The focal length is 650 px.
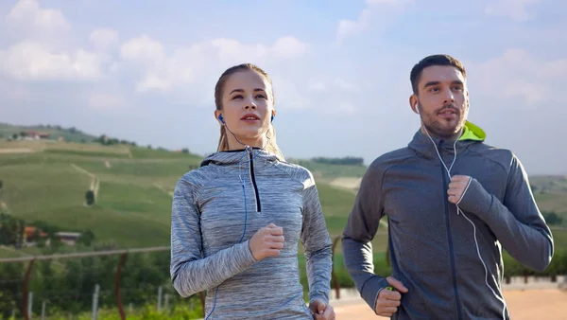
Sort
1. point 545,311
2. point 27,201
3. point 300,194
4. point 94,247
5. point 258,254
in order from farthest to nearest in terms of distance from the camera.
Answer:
point 27,201 > point 94,247 > point 545,311 > point 300,194 > point 258,254

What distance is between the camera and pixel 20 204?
35.8m

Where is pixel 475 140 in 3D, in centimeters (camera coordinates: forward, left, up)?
(244, -72, 7)

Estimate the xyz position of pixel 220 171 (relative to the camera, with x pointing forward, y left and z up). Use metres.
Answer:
(2.17, 0.21, -0.04)

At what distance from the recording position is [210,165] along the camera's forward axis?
7.24 feet

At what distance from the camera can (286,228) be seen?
2.11 metres

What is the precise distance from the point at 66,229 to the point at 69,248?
2.79m

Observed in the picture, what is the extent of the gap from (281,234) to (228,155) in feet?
1.32

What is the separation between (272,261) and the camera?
2.06m

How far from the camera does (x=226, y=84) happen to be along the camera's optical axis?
228 cm

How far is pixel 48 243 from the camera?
29531 mm

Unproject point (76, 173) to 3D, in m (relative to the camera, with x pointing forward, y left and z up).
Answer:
(41.22, 13.18, -0.87)

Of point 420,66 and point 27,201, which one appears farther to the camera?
point 27,201

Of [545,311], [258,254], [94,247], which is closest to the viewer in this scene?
[258,254]

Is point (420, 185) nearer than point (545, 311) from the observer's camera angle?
Yes

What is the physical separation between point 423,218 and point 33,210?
35.6 metres

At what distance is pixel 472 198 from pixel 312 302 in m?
0.64

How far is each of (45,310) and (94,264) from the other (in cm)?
267

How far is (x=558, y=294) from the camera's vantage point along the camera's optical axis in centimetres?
1023

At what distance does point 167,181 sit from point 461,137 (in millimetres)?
39954

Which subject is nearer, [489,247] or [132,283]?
[489,247]

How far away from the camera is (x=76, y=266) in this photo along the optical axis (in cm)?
1811

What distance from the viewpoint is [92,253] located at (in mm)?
6645
